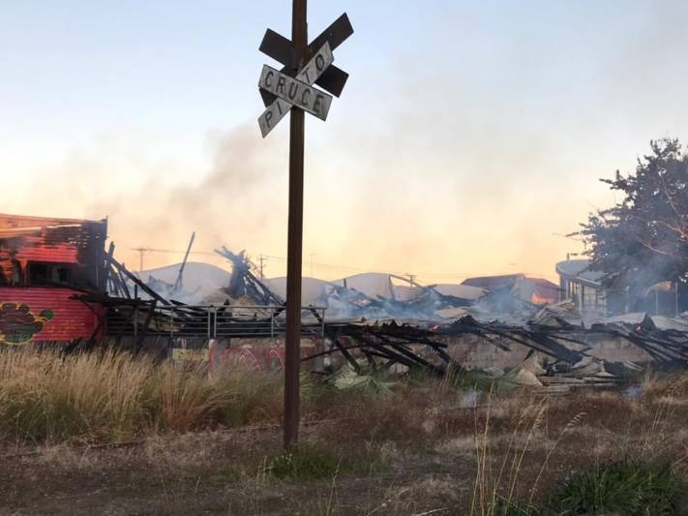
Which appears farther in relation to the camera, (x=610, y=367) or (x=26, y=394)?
(x=610, y=367)

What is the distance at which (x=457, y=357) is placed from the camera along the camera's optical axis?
51.5 ft

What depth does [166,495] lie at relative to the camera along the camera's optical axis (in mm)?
5347

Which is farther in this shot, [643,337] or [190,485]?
[643,337]

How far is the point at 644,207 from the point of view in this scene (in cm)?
2843

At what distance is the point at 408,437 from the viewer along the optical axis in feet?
26.2

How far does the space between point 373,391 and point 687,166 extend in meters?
23.1

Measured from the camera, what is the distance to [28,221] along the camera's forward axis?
1640 centimetres

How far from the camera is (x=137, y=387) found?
8236 millimetres

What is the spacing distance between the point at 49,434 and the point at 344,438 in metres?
3.28

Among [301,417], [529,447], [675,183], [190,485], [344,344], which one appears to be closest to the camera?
[190,485]

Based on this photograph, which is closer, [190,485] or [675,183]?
[190,485]

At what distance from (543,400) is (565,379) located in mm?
3997

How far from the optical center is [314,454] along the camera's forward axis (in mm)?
6160

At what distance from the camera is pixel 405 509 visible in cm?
485

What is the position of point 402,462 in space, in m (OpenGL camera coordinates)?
(0.60, -2.12, -6.74)

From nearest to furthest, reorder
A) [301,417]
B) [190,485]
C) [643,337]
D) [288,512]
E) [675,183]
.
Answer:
[288,512]
[190,485]
[301,417]
[643,337]
[675,183]

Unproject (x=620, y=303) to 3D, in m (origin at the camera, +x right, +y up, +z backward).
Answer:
(13.60, -2.24, -31.54)

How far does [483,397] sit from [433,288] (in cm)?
2727

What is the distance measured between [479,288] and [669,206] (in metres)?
18.6

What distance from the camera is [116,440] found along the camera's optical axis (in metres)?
7.31

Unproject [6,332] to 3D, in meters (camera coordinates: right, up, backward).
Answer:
(-7.93, -1.75, -15.64)

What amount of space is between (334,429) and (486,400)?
3.86 metres
